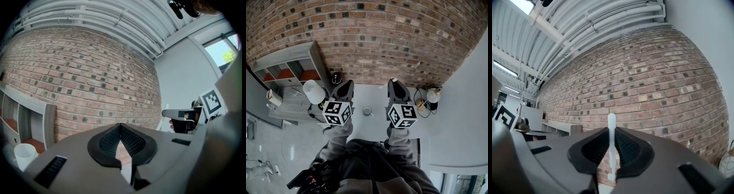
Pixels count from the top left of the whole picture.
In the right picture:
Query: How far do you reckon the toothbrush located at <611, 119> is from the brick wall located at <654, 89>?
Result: Estimated: 45.8 cm.
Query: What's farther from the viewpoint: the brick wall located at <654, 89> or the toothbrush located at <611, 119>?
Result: The brick wall is deeper.
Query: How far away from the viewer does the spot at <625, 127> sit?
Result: About 44.3 cm from the camera.
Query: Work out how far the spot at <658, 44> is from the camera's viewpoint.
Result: The depth is 51.9 cm.
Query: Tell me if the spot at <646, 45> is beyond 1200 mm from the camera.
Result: no
